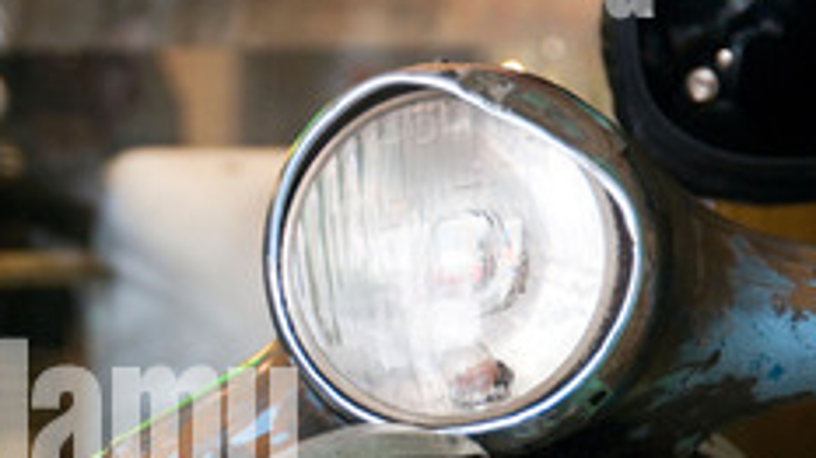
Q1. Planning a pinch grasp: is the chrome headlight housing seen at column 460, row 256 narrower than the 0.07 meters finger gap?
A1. no

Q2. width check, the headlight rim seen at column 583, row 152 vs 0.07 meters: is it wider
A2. yes

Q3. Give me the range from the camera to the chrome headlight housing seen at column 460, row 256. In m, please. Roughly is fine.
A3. 1.3

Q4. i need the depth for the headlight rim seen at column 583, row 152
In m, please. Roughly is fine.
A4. 1.2

